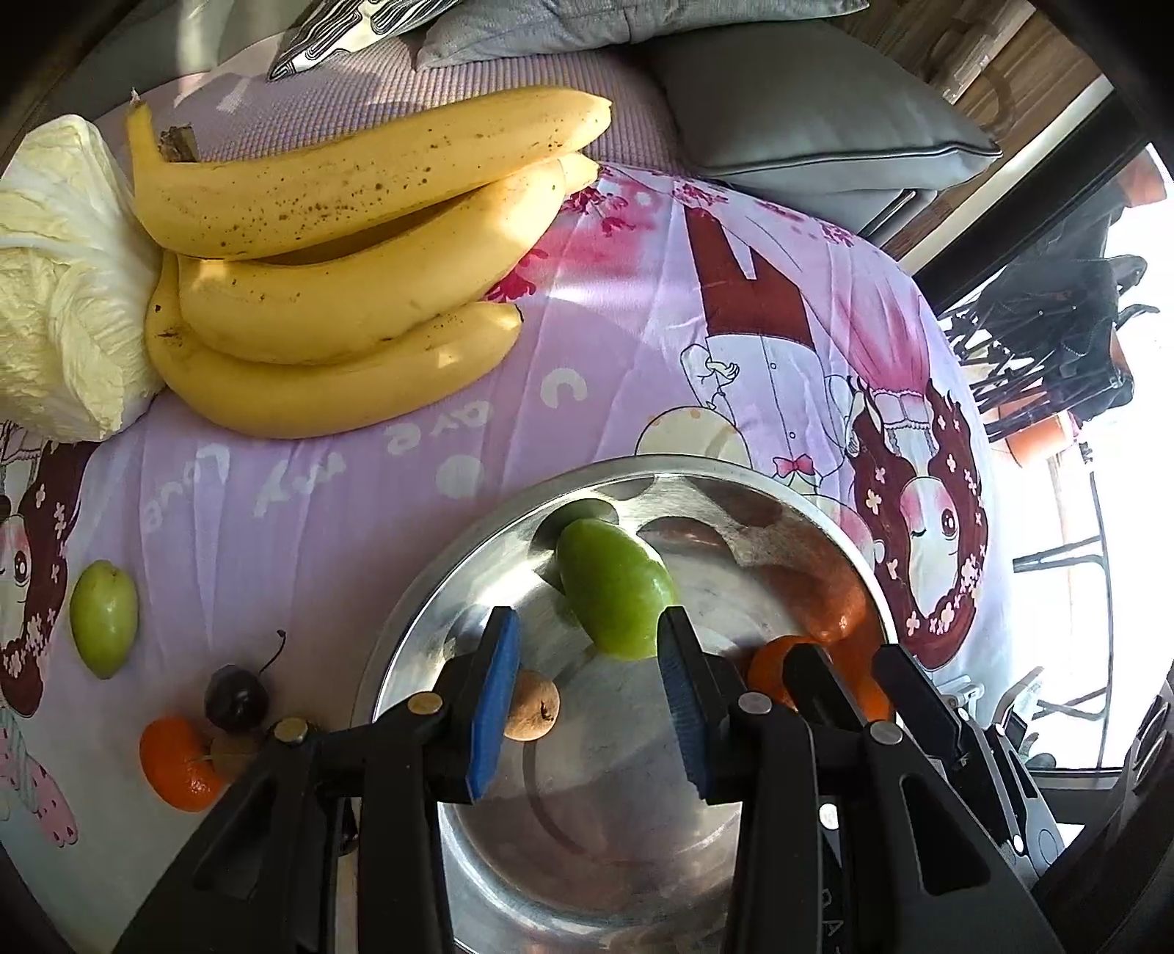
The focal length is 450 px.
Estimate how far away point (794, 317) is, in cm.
24.5
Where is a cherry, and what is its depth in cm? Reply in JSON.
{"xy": [235, 698], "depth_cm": 11.6}
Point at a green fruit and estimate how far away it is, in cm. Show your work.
Pixel: (615, 599)
Endpoints: (574, 616), (657, 557)
Apparent size = √((657 - 574)² + (616 - 557)²) = 102 px
Actual size ≈ 3.5 cm
Distance = focal length × actual size / apparent size = 450 × 3.5 / 102 = 15.4 cm
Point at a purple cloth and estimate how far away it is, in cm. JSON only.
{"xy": [661, 309], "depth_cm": 22.1}
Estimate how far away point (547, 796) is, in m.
0.152
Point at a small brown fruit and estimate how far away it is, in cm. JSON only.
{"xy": [533, 707], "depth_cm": 14.0}
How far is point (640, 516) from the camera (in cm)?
17.3
